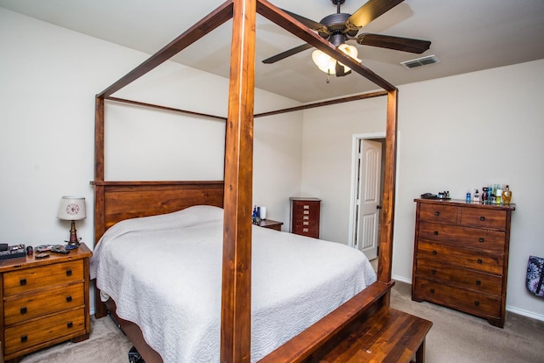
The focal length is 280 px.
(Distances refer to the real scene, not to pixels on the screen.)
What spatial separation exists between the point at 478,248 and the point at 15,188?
4.36m

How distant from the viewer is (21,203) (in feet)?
7.71

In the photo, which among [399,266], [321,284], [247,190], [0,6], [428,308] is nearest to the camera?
[247,190]

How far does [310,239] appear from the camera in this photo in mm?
2592

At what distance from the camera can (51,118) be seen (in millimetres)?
2472

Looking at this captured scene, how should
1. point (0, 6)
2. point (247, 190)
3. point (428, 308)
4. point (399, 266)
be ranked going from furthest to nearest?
point (399, 266) > point (428, 308) > point (0, 6) > point (247, 190)

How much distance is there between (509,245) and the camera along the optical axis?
2882mm

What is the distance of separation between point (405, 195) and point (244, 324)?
3.42 meters

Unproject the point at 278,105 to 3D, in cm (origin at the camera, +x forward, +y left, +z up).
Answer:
(459, -10, 125)

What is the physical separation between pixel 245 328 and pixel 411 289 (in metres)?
3.18

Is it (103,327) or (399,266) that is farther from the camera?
(399,266)

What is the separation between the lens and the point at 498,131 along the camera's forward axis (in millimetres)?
3132

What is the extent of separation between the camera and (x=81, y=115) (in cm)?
262

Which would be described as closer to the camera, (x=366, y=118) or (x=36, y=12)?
(x=36, y=12)

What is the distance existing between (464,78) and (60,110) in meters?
4.37

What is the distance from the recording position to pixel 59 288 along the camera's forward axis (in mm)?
2165

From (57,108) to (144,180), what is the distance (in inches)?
39.0

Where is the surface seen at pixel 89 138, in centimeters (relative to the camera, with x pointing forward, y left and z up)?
(268, 175, 42)

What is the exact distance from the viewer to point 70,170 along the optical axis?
258 centimetres

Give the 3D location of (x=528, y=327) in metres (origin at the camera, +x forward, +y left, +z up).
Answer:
(2.72, -2.54, -1.45)

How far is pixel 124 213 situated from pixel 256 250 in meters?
1.51

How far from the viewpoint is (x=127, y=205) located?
2.81m

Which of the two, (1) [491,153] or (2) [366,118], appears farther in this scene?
(2) [366,118]
